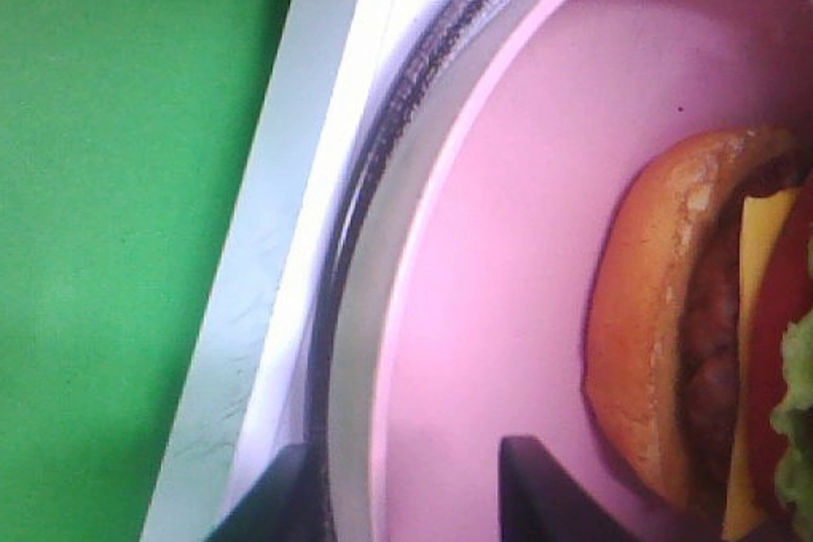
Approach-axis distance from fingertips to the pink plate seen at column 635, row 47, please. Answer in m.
about 0.097 m
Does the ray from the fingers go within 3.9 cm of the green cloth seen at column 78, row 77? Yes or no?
no
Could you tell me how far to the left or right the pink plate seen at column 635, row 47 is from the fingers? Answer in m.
right: 0.057 m
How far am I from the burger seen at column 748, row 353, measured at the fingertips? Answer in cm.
about 9.2 cm
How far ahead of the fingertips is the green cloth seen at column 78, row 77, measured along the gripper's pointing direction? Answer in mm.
about 72 mm
